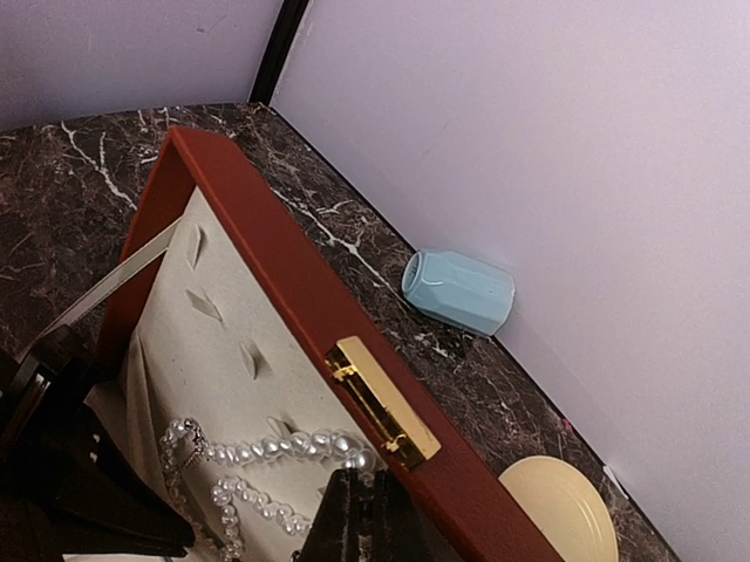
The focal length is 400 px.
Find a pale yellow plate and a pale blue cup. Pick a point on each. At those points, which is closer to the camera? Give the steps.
Pale yellow plate: at (558, 498), depth ~ 34.2 cm
Pale blue cup: at (462, 292), depth ~ 41.3 cm
Depths: 34.2 < 41.3
Answer: pale yellow plate
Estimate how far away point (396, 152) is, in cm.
53.8
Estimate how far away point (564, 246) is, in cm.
42.0
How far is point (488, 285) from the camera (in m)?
0.42
